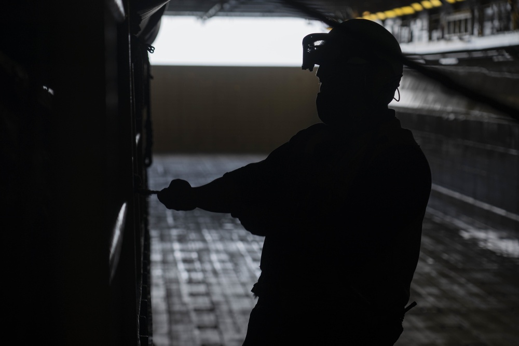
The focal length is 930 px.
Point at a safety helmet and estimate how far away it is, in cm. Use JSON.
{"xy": [353, 45], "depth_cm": 307.3}
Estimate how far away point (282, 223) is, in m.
3.079
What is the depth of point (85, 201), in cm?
231.4
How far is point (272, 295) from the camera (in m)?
3.160
